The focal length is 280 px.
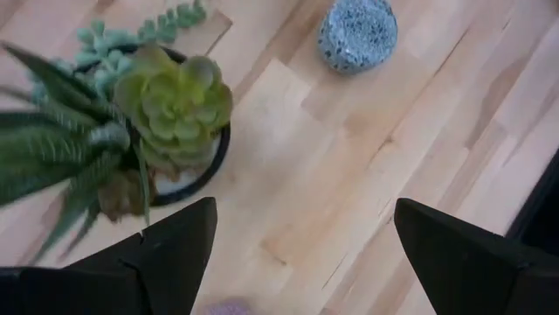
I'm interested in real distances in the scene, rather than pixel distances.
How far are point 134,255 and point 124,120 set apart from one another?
121 mm

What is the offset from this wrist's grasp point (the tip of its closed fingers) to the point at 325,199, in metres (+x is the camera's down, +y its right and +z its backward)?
(0.019, 0.031, -0.161)

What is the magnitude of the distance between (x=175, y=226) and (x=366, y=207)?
0.235m

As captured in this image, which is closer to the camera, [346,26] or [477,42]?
[346,26]

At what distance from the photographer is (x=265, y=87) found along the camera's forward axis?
25.2 centimetres

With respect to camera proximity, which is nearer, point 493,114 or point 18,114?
point 18,114

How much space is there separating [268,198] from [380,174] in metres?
0.116

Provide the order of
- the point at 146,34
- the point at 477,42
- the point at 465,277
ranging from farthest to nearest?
the point at 477,42, the point at 146,34, the point at 465,277

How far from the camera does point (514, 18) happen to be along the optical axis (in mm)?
311

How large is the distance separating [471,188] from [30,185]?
0.374 m

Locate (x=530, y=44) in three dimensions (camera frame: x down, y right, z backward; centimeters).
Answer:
(-13.1, 28.2, -31.7)

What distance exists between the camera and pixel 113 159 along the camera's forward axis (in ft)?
0.505

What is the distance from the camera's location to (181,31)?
232mm

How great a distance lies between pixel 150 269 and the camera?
0.205 ft

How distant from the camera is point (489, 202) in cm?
31.6

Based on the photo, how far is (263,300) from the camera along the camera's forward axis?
0.261 meters

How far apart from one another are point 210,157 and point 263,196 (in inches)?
3.17

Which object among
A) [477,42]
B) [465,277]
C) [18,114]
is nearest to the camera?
[465,277]

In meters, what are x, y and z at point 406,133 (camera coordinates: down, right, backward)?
(-0.027, 0.127, -0.287)

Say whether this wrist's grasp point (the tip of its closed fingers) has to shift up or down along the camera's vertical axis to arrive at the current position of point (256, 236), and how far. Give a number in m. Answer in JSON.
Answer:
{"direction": "down", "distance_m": 0.051}

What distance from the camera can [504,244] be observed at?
0.068m

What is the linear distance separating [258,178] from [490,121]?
264mm

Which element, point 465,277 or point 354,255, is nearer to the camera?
point 465,277

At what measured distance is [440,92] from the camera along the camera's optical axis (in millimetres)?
294

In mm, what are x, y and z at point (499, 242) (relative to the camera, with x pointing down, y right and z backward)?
(21, 54, -69)

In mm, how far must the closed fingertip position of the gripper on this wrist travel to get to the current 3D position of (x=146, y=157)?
109

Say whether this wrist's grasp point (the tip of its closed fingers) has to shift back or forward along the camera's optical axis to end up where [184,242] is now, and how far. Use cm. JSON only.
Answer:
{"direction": "back", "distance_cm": 3.1}
